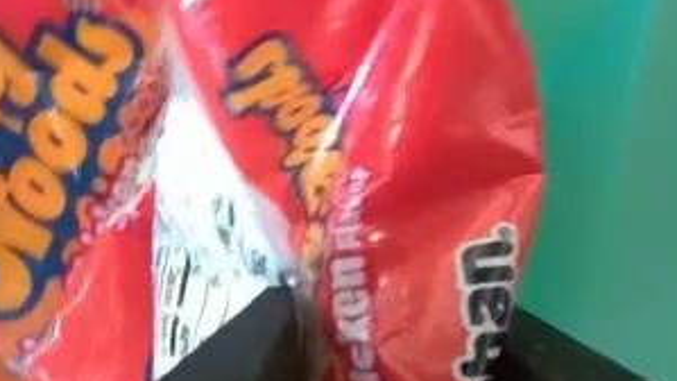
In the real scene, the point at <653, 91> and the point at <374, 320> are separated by 8in, point to point.
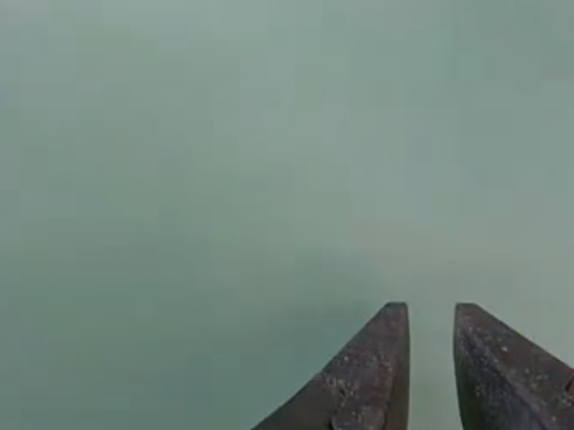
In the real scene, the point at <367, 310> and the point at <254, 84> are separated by 2in, point to point.
